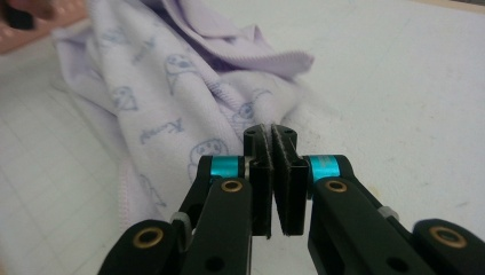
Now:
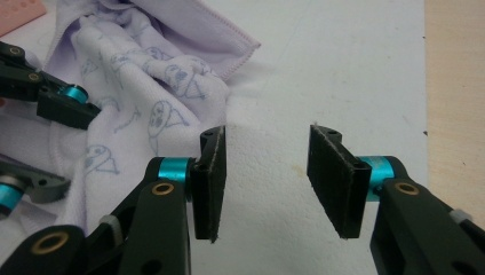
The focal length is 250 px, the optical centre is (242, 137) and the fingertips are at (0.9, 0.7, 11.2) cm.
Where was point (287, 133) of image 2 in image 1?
[368, 154]
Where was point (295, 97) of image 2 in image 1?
[379, 122]
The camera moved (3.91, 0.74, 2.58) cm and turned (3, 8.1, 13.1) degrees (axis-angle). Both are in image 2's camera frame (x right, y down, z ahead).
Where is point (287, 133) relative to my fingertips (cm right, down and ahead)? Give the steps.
In image 1: (368, 154)
Lens distortion: small
With the camera's turn undone = (368, 154) rotated by (-3, -8.1, -13.1) degrees = (329, 142)
Parallax in x = 329 - 287 = 42 px
Pixels from centre = 329 - 242 = 87 px
Depth = (focal length * move right - pixels from centre * move ahead) / parallax = (250 * 3.91 - 87 * 2.58) / 42 = (977.5 - 224.46) / 42 = 753.04 / 42 = 17.9 cm
Right of the camera = (x - centre x) * depth / focal length = (287 - 242) * 17.9 / 250 = 3.2 cm
Down from the camera = (y - centre y) * depth / focal length = (133 - 137) * 17.9 / 250 = -0.3 cm
From the fingertips = (right, down, depth) - fingertips = (3.2, -0.3, 17.9) - (0.9, 0.7, 11.2) = (2.3, -1.0, 6.7) cm
Between the fingers? no
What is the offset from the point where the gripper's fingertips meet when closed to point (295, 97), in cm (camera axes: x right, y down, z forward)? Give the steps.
In image 1: (379, 122)
Lens distortion: small
With the camera's turn undone = (379, 122) rotated by (-3, -8.1, -13.1) degrees = (331, 111)
Parallax in x = 331 - 295 = 36 px
Pixels from centre = 331 - 242 = 89 px
Depth = (focal length * move right - pixels from centre * move ahead) / parallax = (250 * 3.91 - 89 * 2.58) / 36 = (977.5 - 229.62) / 36 = 747.88 / 36 = 20.8 cm
Right of the camera = (x - centre x) * depth / focal length = (295 - 242) * 20.8 / 250 = 4.4 cm
Down from the camera = (y - centre y) * depth / focal length = (97 - 137) * 20.8 / 250 = -3.3 cm
From the fingertips = (right, down, depth) - fingertips = (4.4, -3.3, 20.8) - (0.9, 0.7, 11.2) = (3.5, -4.0, 9.6) cm
Between the fingers? no
